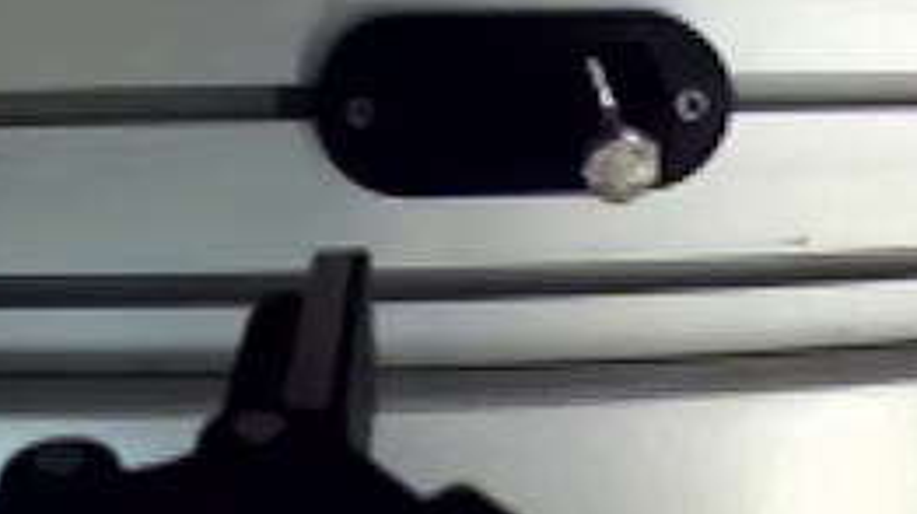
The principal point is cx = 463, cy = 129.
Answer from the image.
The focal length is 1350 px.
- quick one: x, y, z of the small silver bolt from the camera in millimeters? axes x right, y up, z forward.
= [32, -4, 293]
